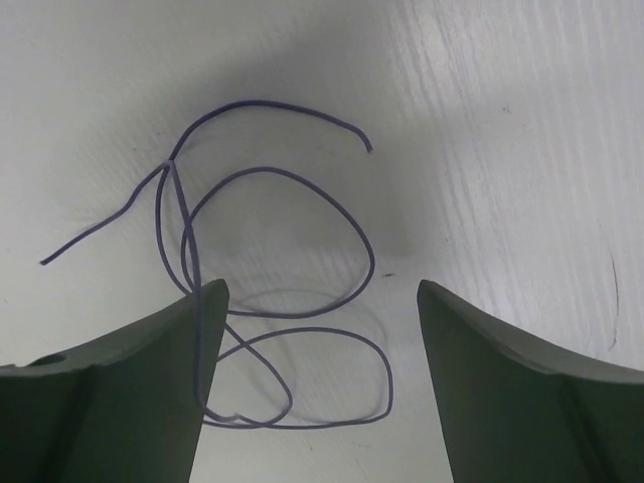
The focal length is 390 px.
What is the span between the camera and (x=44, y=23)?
14.1 centimetres

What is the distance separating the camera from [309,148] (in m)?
0.151

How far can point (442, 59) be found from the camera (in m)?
0.136

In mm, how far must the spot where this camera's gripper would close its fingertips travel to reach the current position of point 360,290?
29

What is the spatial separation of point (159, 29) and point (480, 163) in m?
0.127

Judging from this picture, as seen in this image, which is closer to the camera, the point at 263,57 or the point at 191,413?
the point at 191,413

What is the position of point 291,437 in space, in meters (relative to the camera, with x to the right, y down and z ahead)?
(-0.018, 0.110, 0.217)

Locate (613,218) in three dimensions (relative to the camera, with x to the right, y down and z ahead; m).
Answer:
(0.114, -0.008, 0.154)

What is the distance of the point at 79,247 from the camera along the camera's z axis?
0.176 meters

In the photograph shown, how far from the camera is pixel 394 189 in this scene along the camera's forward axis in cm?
15.6

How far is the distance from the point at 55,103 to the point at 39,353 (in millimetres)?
134

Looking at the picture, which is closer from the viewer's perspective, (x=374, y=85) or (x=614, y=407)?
(x=614, y=407)

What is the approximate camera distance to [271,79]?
142mm

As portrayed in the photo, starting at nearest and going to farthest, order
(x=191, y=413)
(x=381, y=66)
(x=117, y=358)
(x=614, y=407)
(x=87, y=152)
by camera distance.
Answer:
(x=614, y=407), (x=117, y=358), (x=191, y=413), (x=381, y=66), (x=87, y=152)

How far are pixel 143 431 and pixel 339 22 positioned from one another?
0.133 metres

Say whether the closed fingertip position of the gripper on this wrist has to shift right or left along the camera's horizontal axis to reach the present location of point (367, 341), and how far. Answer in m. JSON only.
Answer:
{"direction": "right", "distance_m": 0.022}

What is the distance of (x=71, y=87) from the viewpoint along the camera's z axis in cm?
14.9

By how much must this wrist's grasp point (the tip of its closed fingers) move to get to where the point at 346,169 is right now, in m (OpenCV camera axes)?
(0.010, -0.045, 0.004)

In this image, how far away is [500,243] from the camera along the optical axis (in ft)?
0.530

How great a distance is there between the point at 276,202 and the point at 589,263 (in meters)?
0.133

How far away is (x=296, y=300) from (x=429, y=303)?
68 mm

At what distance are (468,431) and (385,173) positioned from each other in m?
0.094

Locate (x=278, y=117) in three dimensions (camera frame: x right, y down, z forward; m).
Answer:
(-0.017, -0.046, 0.147)

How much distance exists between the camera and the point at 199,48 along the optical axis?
0.140 m

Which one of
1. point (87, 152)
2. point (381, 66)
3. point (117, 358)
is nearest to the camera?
point (117, 358)

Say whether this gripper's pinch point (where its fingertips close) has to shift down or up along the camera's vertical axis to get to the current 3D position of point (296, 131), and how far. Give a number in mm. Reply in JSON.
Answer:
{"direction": "up", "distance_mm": 59}
